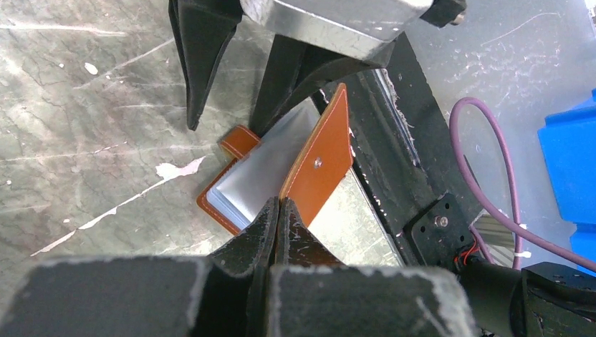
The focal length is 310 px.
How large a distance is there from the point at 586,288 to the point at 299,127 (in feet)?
0.747

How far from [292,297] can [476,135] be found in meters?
0.377

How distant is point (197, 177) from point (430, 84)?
9.76 inches

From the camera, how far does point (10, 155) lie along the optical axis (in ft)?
0.579

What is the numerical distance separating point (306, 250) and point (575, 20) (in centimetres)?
60.1

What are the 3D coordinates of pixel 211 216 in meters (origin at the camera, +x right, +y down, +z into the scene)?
(-0.062, 0.034, 0.220)

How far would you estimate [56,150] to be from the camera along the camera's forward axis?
0.609 ft

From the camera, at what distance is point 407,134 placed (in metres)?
0.301

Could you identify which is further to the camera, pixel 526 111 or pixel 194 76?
pixel 526 111

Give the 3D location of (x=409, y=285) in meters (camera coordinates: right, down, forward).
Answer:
(0.012, 0.012, 0.032)

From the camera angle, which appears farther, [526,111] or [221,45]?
[526,111]

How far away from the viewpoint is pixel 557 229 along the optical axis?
16.03 inches

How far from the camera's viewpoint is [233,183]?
0.670ft

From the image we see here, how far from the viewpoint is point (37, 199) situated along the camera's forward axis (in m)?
0.181

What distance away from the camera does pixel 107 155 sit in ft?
0.646

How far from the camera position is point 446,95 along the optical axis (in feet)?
1.077

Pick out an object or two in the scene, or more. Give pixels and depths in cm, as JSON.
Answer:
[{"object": "blue block", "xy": [573, 168], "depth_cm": 37.9}]

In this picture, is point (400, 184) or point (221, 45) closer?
point (221, 45)
